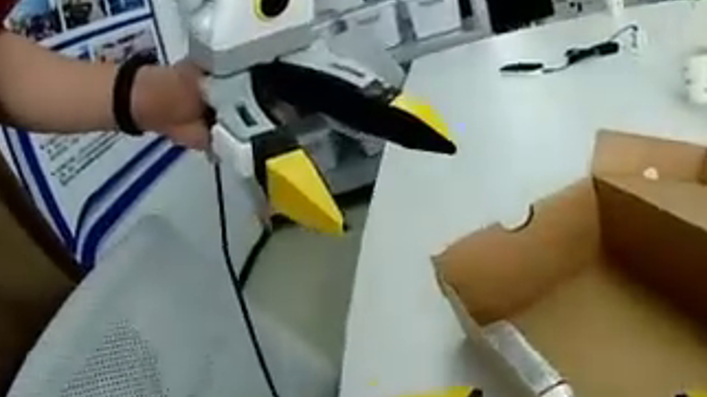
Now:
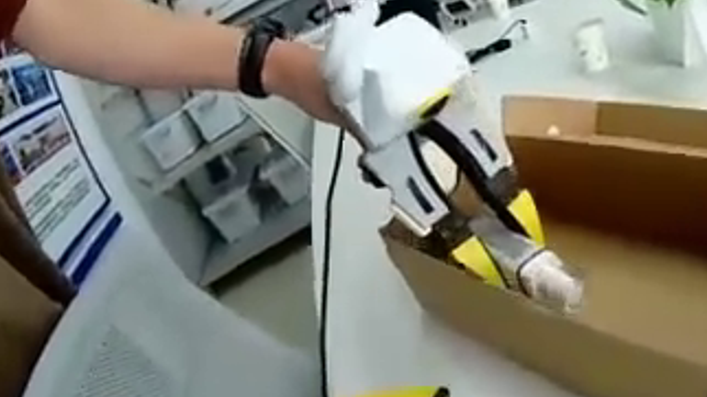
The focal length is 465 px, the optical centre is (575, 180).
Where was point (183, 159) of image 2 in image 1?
hidden
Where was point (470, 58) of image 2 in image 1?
[571, 58]
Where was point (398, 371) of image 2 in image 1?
out of view
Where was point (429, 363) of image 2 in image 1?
out of view
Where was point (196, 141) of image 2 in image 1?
hidden
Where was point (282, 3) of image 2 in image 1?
out of view
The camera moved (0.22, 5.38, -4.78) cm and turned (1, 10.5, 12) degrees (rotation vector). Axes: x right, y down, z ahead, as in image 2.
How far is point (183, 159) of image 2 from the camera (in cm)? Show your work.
Match in image 1: hidden, so can't triangulate
Depth by eye ≈ 167.2 cm
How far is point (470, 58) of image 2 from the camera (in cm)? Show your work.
Match in image 1: (571, 58)
Lens distortion: small
Without the rotation = (571, 58) rotated by (-1, -10.5, -12) degrees = (460, 76)
Disparity in y = 76 - 58 = 18 px
Pixels from centre = 76 - 180 = -104 px
Depth = (focal length · move down - pixels from centre · move ahead) / disparity = (465 · 5.38 - (-104) · (-4.78)) / 18 = (2501.7 - 497.12) / 18 = 2004.58 / 18 = 111.4 cm
